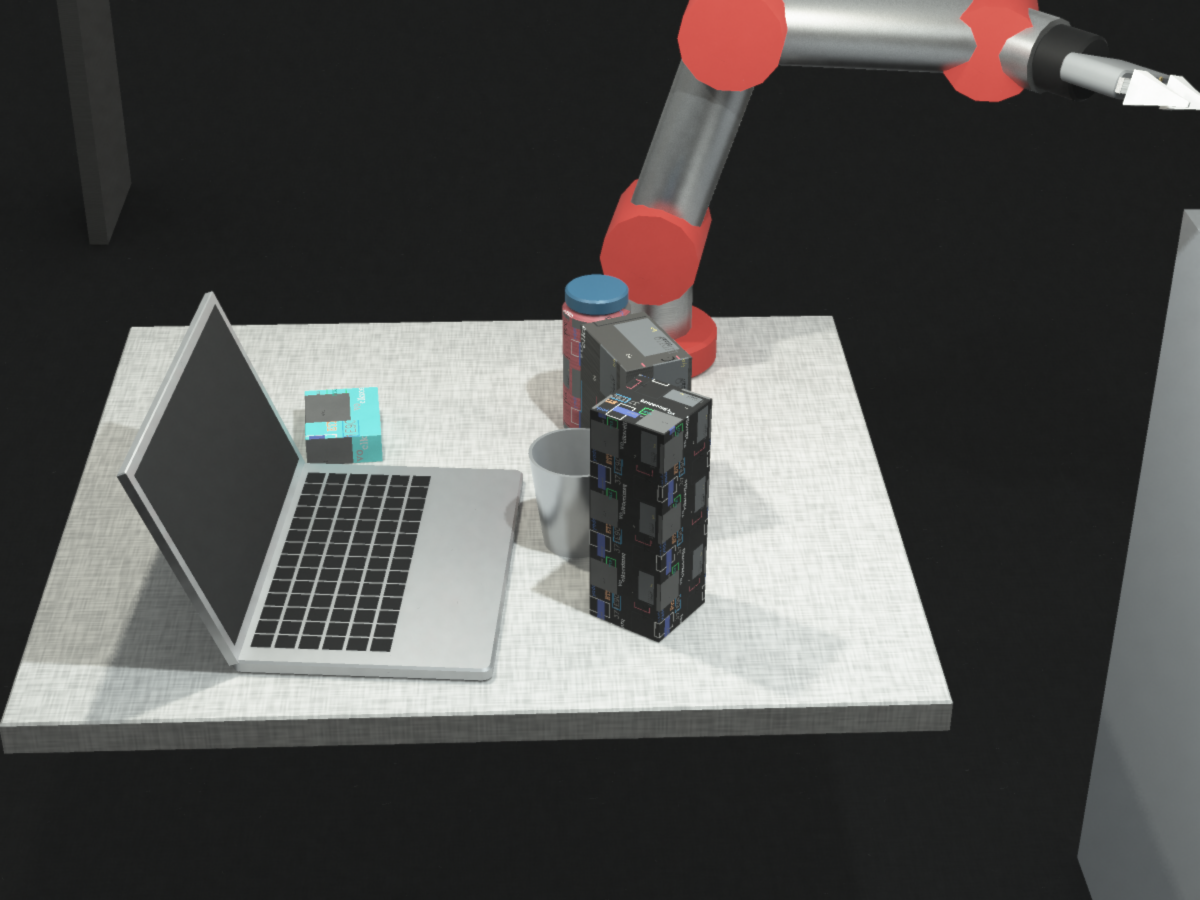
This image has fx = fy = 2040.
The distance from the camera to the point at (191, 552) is 158 centimetres.
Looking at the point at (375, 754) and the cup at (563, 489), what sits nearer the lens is the cup at (563, 489).
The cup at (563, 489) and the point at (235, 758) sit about 118 centimetres from each other.
